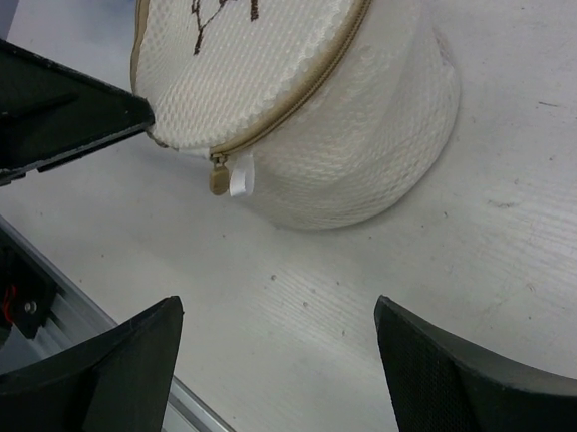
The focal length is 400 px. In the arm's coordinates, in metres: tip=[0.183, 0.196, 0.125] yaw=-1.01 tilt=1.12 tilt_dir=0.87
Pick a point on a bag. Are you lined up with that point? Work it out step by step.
Bag: pixel (323, 100)
Going straight down, the gripper lands at: (375, 300)
Offset right in the picture ≈ 0.017 m (measured parallel to the ground, though from here the point appears left of the landing spot)
Offset up in the picture ≈ 0.079 m
Picture right, in the arm's axes = (cos(yaw), sin(yaw)) = (cos(-1.01), sin(-1.01)) = (0.532, -0.847)
Picture up, in the arm's axes = (-sin(yaw), cos(yaw)) = (0.847, 0.532)
Move = offset right * picture right + offset up * picture up = 0.017 * (0.532, -0.847) + 0.079 * (0.847, 0.532) = (0.076, 0.028) m
Goal = tip + move = (0.183, 0.196) + (0.076, 0.028) = (0.259, 0.224) m
Length of the move = sqrt(0.076^2 + 0.028^2) = 0.081 m
Lined up (within 0.02 m)? 0.081 >= 0.02, so no
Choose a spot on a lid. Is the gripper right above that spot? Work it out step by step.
Lid: pixel (216, 62)
Going straight down, the gripper lands at: (375, 300)
Offset right in the picture ≈ -0.028 m
Offset up in the picture ≈ 0.104 m
Picture right, in the arm's axes = (cos(yaw), sin(yaw)) = (cos(-1.01), sin(-1.01)) = (0.532, -0.847)
Picture up, in the arm's axes = (-sin(yaw), cos(yaw)) = (0.847, 0.532)
Move = offset right * picture right + offset up * picture up = -0.028 * (0.532, -0.847) + 0.104 * (0.847, 0.532) = (0.073, 0.079) m
Goal = tip + move = (0.183, 0.196) + (0.073, 0.079) = (0.256, 0.275) m
Length of the move = sqrt(0.073^2 + 0.079^2) = 0.108 m
Lined up (within 0.02 m)? 0.108 >= 0.02, so no
